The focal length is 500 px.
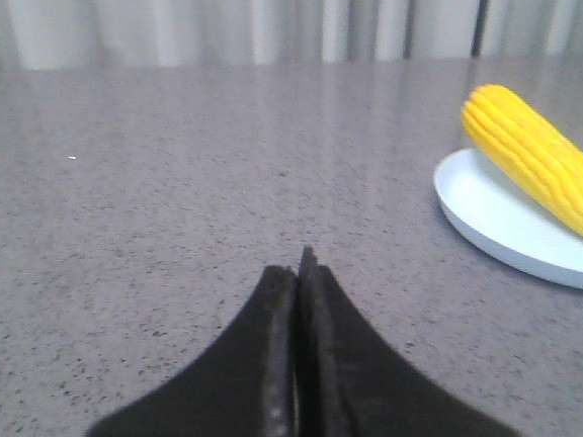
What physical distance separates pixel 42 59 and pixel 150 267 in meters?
0.482

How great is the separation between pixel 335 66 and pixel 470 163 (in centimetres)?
35.3

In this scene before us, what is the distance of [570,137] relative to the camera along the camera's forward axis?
20.05 inches

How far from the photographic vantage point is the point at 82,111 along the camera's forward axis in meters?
0.545

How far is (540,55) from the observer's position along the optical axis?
0.786m

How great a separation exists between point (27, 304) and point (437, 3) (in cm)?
68.8

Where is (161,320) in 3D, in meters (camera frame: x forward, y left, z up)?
(0.282, 0.072, -0.056)

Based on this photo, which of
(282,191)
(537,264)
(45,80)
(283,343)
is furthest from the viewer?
(45,80)

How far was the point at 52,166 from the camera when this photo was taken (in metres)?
0.435

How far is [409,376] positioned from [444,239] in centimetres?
29.2

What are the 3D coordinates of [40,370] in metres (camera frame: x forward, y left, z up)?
(0.252, 0.123, -0.074)

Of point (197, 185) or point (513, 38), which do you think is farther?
point (513, 38)

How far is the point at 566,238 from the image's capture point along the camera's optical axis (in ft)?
1.151

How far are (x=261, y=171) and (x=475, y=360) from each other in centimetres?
24.1

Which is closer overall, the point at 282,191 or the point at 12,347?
the point at 12,347

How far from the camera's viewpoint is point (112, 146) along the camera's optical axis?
0.473 metres

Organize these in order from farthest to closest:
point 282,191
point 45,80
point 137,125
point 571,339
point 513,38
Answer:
point 513,38, point 45,80, point 137,125, point 282,191, point 571,339

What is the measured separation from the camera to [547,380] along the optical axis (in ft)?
0.825

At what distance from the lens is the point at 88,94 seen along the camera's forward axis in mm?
591

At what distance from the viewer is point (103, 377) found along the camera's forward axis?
24.9 centimetres

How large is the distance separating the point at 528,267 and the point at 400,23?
0.532m

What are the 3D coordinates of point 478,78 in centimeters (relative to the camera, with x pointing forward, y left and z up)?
(67.4, -25.8, 19.3)

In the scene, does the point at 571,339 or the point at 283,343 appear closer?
the point at 283,343
